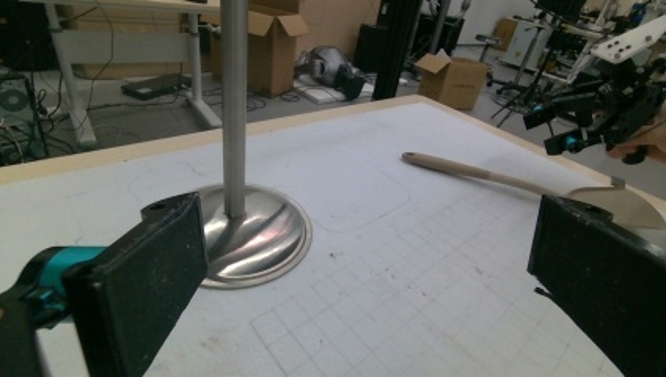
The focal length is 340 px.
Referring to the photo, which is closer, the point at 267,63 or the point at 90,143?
the point at 90,143

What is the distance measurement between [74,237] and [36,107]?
1.460 metres

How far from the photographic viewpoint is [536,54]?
3.536 metres

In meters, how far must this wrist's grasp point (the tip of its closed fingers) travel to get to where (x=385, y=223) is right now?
0.268

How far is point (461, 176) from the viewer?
0.501m

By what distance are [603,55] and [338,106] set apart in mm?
1997

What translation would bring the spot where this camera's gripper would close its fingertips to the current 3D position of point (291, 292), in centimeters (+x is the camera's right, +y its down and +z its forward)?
(-4.3, 7.9, 16.2)

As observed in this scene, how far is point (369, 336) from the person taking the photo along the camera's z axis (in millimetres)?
252

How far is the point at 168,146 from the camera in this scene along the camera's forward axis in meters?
0.436

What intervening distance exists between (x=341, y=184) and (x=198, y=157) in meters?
0.182

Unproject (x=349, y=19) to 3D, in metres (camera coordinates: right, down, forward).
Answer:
(0.165, -1.547, 3.126)

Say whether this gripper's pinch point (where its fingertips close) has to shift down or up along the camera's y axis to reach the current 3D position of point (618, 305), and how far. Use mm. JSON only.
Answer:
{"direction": "down", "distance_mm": 16}

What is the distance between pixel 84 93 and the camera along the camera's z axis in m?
1.952

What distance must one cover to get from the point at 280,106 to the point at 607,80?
76.92 inches

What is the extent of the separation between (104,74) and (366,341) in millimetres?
2551

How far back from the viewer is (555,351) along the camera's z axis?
0.269 meters

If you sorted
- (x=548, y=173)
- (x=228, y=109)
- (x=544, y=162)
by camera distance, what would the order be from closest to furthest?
1. (x=228, y=109)
2. (x=548, y=173)
3. (x=544, y=162)

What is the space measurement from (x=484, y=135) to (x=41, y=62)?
2.481 metres

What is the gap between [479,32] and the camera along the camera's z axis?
3.900 m

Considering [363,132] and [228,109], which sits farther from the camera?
[363,132]

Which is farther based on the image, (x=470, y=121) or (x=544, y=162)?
(x=470, y=121)

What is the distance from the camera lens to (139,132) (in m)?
1.685

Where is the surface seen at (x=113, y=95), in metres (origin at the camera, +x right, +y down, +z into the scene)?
(-1.300, -0.551, 2.015)

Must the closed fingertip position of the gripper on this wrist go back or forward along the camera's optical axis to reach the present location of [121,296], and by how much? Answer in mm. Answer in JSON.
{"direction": "back", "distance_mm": 55}

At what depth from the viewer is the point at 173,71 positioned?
2318 millimetres

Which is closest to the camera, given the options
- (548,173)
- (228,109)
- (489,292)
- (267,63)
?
(228,109)

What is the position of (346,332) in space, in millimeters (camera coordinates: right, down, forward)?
(11, 108, 252)
